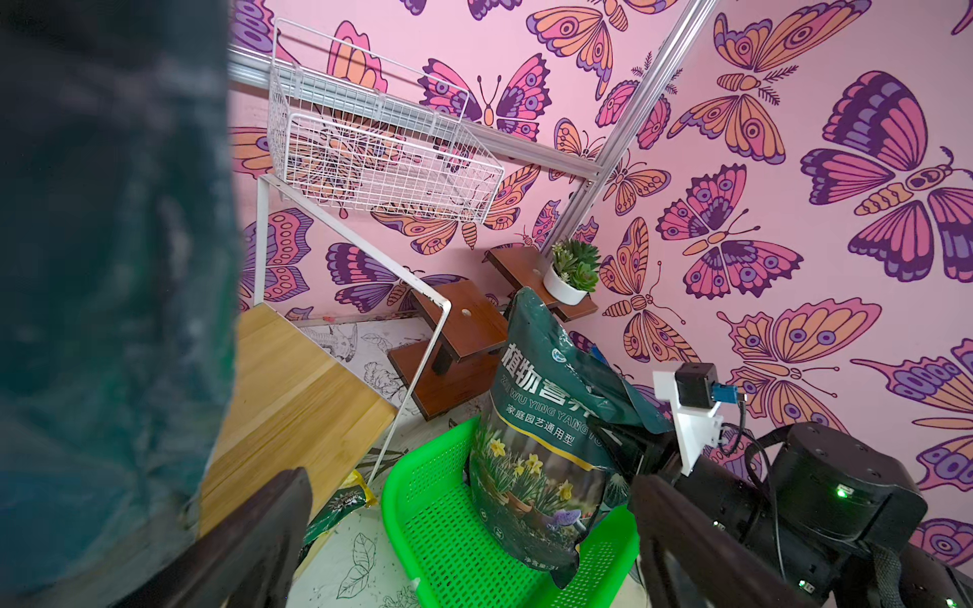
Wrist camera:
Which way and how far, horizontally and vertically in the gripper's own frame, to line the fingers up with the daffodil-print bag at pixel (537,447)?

Go 0.078 m right and 0.236 m down.

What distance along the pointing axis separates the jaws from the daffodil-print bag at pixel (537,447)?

0.218 m along the approach axis.

